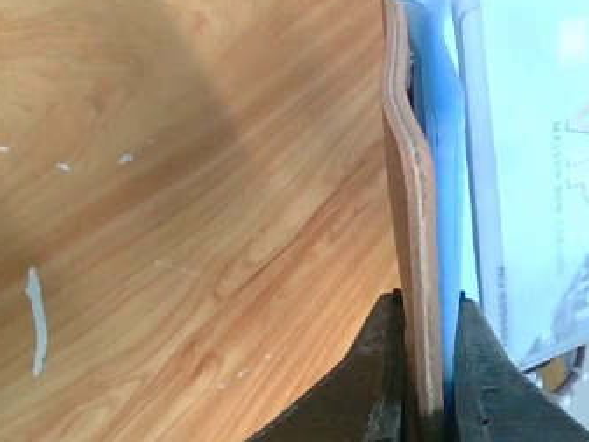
Question: Please report the distance between the lens and the surface at (495, 348). Give it in millimetres. Number only.
Answer: 111

Question: Is the surface at (307, 267) at a shallower depth than the surface at (69, 100)? (yes/no)
Answer: no

Question: Can you tell me which is farther away, the surface at (377, 379) or the surface at (228, 230)?
Answer: surface at (228, 230)

Question: Say the depth of the surface at (118, 327). Give it in millimetres. Number only.
Answer: 276

Question: How far do you reckon the surface at (307, 267) is from the surface at (575, 2)? Give it in millimetres. Number only.
Answer: 225

Question: Depth to the surface at (575, 2), please. Give it in millimetres. Number only.
Answer: 149

